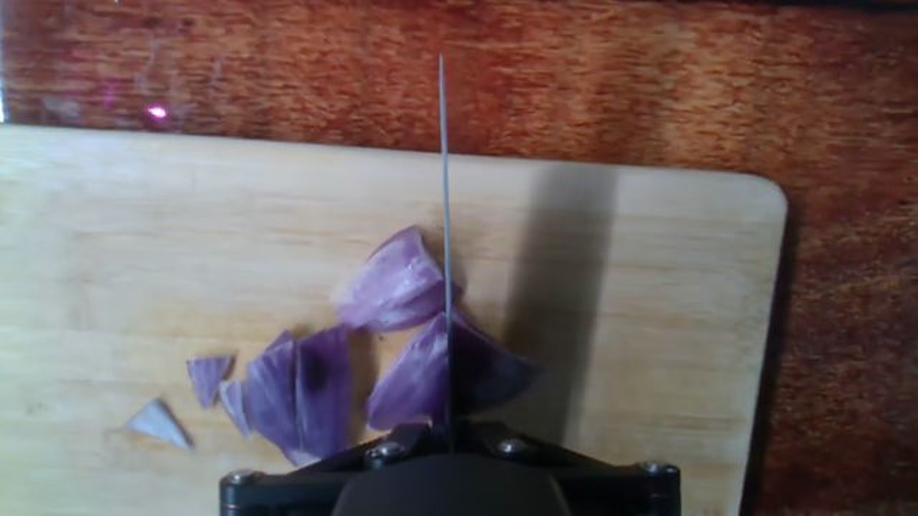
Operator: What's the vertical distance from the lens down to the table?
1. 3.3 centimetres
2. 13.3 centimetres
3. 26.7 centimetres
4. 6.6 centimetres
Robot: 3. 26.7 centimetres
